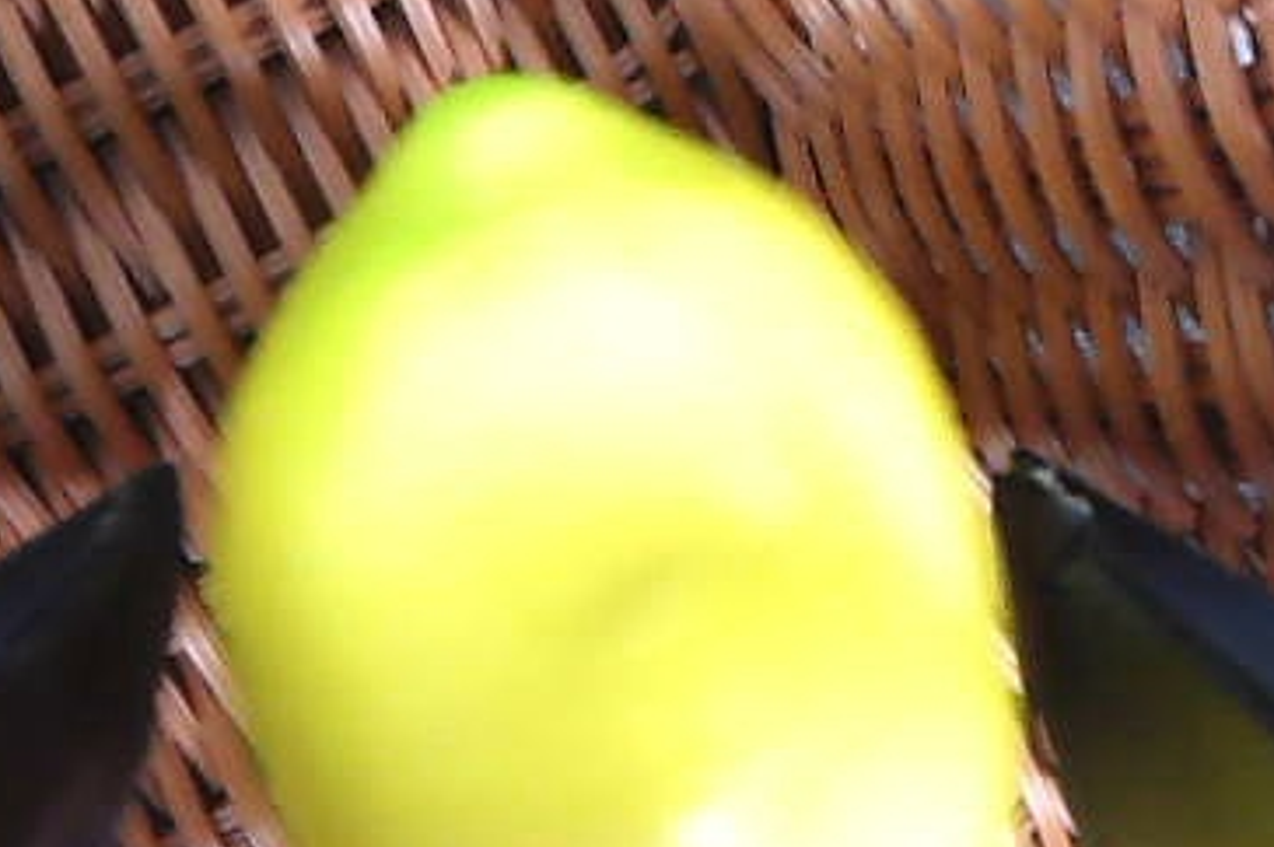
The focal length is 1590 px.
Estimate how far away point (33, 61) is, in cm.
14.1
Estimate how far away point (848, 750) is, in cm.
9.7
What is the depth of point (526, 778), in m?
0.097
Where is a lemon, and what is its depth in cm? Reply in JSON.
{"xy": [617, 572], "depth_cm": 9.7}
